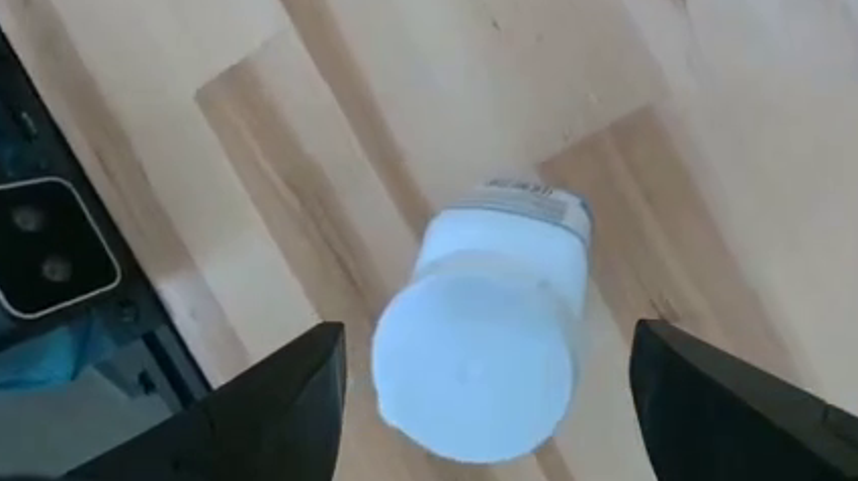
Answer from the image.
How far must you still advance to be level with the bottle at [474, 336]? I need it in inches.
0.5 in
